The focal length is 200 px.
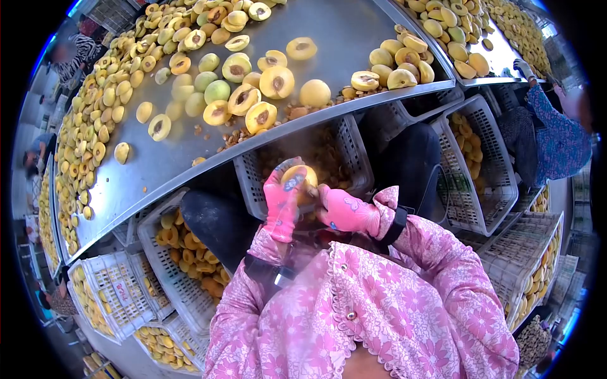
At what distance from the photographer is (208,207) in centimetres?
36.0

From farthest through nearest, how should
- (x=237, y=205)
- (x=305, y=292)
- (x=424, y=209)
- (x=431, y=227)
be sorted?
(x=237, y=205)
(x=424, y=209)
(x=431, y=227)
(x=305, y=292)

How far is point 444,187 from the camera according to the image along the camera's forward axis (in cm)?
77.1

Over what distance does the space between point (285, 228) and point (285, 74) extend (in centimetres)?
31.8

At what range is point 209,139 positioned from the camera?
1.356 feet

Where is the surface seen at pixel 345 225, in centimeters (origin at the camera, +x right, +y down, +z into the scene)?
(6.1, 5.7, 31.1)

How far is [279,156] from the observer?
0.763m

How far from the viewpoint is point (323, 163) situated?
71.5 cm

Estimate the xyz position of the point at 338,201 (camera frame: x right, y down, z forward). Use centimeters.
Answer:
(5.0, 1.7, 31.8)

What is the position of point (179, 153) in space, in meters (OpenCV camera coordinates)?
(-0.339, -0.100, 0.424)

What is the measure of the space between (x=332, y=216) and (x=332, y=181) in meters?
0.398

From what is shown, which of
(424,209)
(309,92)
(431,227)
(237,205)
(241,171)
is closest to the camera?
(431,227)

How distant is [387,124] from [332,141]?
24.0 cm

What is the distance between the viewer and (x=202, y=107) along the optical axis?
1.302 feet

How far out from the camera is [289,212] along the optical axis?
31.7 centimetres

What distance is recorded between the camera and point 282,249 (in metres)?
0.328

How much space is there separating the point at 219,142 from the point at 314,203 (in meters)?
0.259

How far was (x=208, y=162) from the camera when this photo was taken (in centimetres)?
35.4

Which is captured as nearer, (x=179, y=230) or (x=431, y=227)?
(x=431, y=227)

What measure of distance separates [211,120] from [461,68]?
694 mm

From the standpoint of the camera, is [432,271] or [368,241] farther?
[368,241]

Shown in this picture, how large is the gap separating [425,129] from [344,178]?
1.327 ft

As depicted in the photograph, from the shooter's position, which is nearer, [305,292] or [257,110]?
[305,292]
